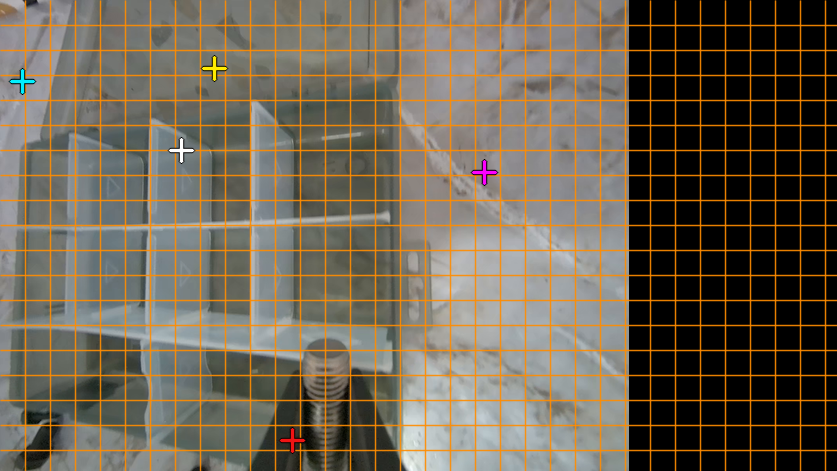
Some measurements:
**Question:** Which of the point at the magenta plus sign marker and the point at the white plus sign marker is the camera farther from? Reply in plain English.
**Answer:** The point at the white plus sign marker lies farther out.

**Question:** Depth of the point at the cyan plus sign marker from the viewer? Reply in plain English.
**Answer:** Depth: 31.3 centimetres.

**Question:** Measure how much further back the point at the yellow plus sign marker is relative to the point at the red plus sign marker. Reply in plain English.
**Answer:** The point at the yellow plus sign marker is 16.1 centimetres farther back.

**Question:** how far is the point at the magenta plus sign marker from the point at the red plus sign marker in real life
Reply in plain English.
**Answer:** Straight line: 16.7 centimetres.

